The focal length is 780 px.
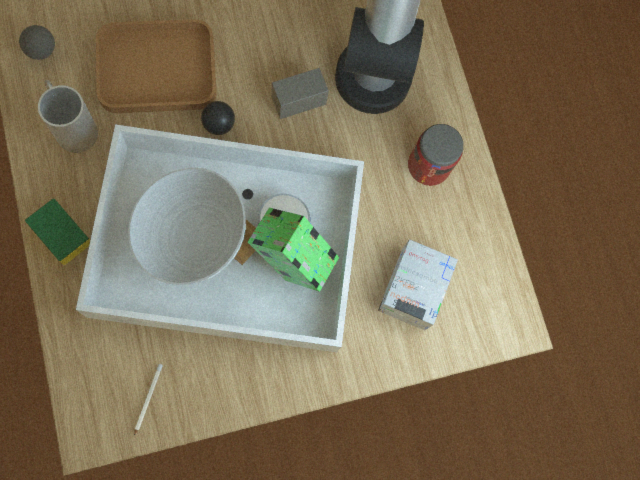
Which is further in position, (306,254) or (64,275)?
(64,275)

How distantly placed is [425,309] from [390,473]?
93.4cm

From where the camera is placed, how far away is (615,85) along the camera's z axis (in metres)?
2.33

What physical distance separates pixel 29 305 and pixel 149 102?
0.94 meters

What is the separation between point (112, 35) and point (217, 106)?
0.25m

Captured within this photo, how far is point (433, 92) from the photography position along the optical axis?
1.38m

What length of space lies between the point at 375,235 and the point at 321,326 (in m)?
0.18

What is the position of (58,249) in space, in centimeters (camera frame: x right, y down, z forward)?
(-41.0, 1.5, 122.5)

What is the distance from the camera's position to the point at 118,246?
49.80 inches

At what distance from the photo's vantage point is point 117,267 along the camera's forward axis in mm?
1256

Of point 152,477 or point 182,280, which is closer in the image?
point 182,280

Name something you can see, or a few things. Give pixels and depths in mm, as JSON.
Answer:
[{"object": "sponge", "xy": [58, 231], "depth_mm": 1232}, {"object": "jar", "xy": [435, 154], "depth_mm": 1235}]

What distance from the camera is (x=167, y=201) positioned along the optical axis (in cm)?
123.3

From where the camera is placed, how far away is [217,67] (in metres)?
1.36

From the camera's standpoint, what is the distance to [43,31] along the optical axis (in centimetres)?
129.8

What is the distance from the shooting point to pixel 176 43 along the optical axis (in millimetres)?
1362

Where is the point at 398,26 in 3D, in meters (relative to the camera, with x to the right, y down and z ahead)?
(0.119, -0.324, 1.185)

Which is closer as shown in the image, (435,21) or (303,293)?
(303,293)
